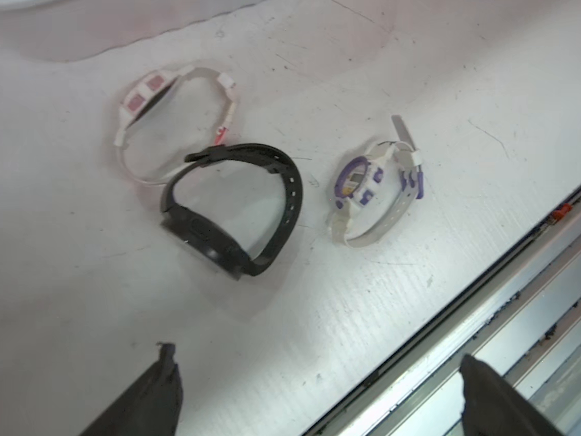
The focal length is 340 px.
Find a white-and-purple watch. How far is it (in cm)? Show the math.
Position in the image: (361, 179)
Edge pixels: (332, 237), (416, 147)
Apparent size = sqrt((416 - 332)^2 + (237 - 147)^2) = 123 px
Actual size: about 6.7 cm
Distance = focal length * actual size / apparent size = 340 * 6.7 / 123 = 18.5 cm
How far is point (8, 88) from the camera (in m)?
0.180
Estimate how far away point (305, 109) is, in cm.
20.9
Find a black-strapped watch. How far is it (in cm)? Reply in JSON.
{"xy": [186, 223], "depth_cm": 14.5}
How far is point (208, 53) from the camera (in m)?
0.203
